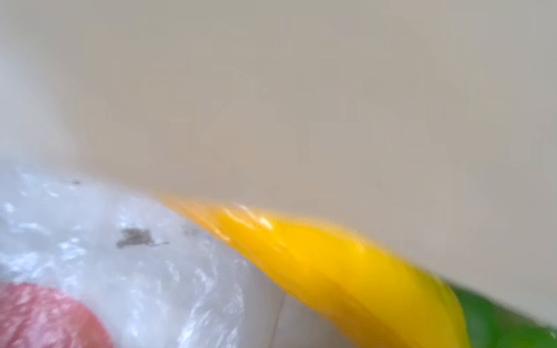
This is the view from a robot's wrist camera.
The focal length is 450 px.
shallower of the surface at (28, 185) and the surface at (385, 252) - the surface at (385, 252)
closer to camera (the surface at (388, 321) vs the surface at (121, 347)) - the surface at (388, 321)
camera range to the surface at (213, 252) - 5 inches
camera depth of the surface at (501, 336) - 4 inches
